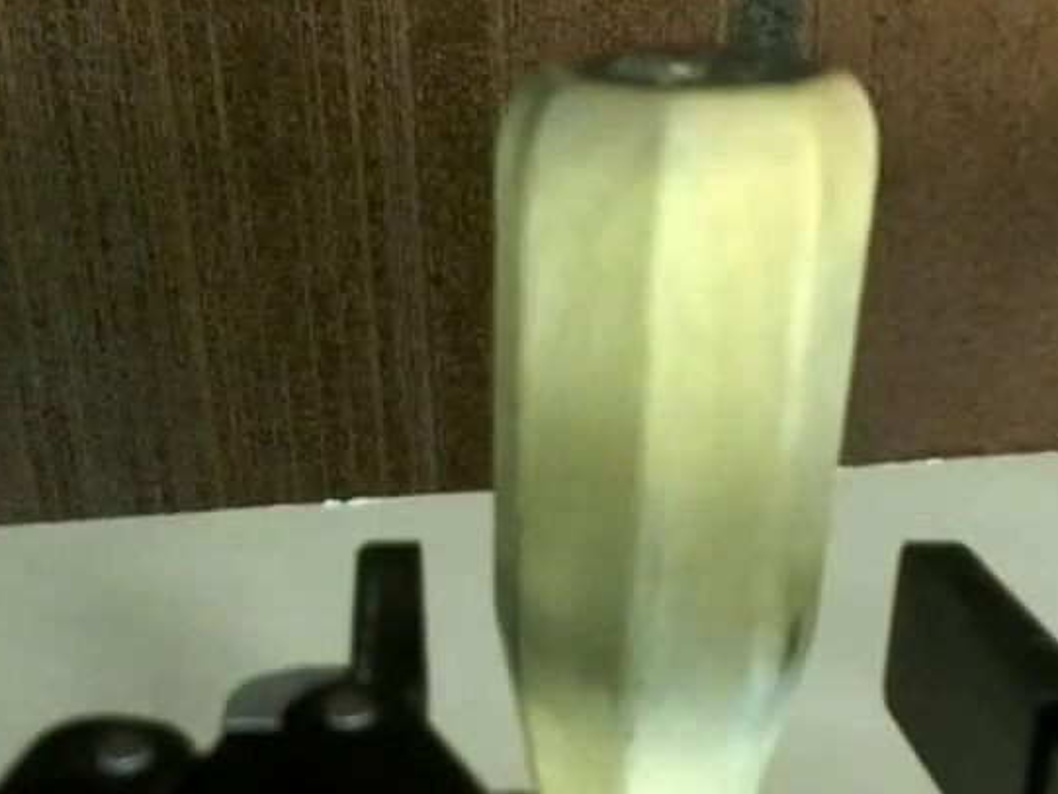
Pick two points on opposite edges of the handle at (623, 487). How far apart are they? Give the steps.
True size: about 3.2 cm
Edges: (495, 475), (832, 509)
Apparent size = sqrt((832 - 495)^2 + (509 - 475)^2) = 339 px
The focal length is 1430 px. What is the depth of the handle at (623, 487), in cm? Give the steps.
Depth = focal length * true size / apparent size = 1430 * 3.2 / 339 = 13.5 cm
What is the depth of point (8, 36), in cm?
89.8
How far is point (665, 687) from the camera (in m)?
0.14
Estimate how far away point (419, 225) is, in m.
0.98
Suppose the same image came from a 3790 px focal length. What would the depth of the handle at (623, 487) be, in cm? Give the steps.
Depth = focal length * true size / apparent size = 3790 * 3.2 / 339 = 35.8 cm
